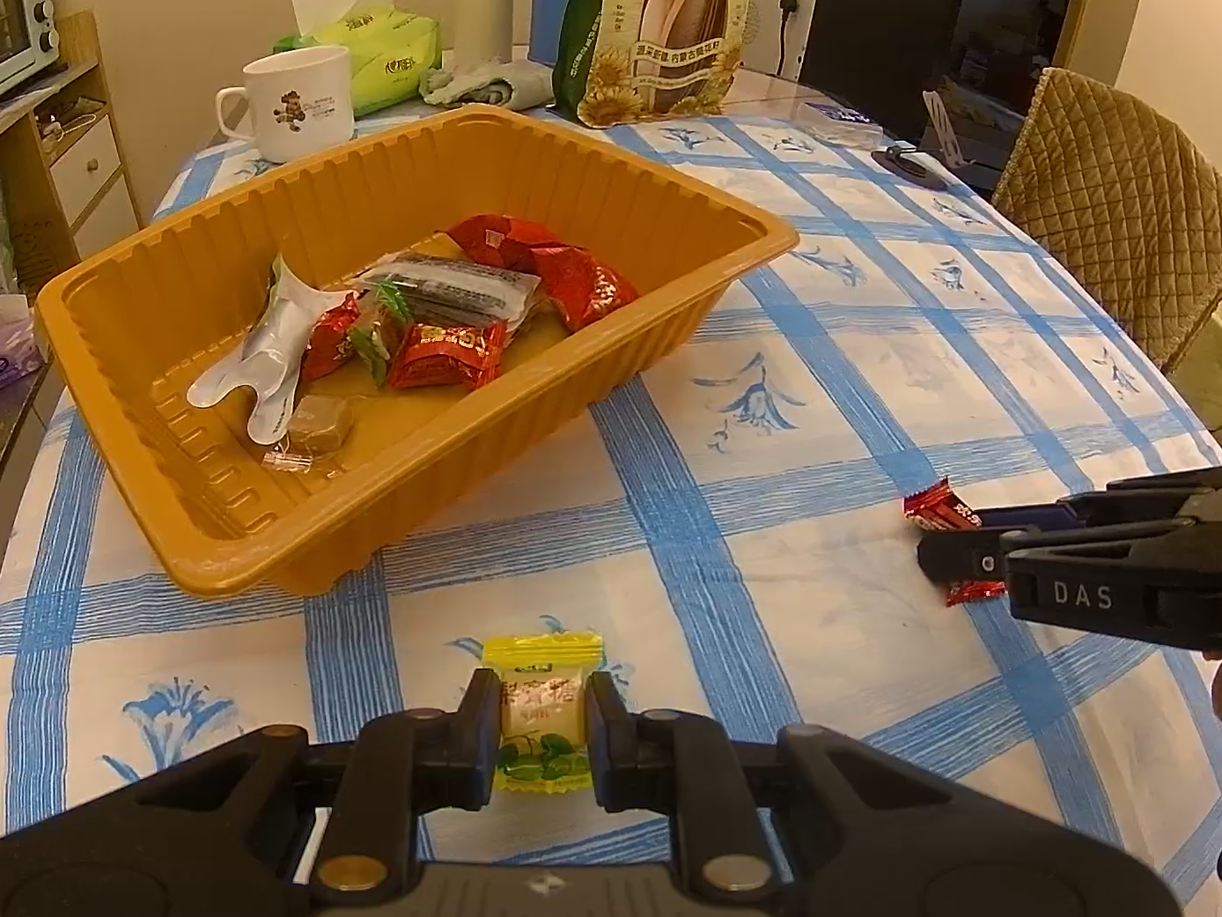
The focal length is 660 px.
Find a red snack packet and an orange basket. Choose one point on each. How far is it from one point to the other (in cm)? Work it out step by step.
Red snack packet: at (438, 355), depth ≈ 25.6 cm
Orange basket: at (134, 322), depth ≈ 24.9 cm
Difference across the image ≈ 14.8 cm
Depth difference = 25.6 - 24.9 = 0.7 cm
Total distance = √(difference across the image² + depth difference²) = √(14.8² + 0.7²) = 14.8 cm
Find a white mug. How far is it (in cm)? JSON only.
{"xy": [300, 92], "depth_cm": 37.4}
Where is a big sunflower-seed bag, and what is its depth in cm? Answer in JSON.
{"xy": [652, 40], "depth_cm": 43.7}
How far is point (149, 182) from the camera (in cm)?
102.4
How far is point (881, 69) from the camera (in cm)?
80.2
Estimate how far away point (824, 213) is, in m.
0.419
